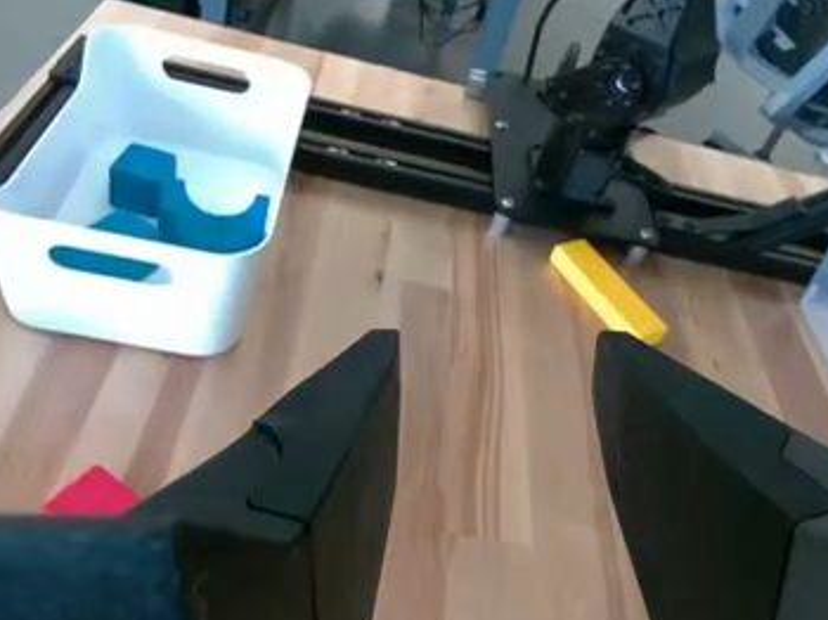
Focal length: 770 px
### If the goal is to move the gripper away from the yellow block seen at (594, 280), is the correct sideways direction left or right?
left

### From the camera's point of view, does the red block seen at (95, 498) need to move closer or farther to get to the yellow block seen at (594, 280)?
farther

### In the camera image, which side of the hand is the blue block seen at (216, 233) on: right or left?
left

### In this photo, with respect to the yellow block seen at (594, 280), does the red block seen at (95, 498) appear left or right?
left

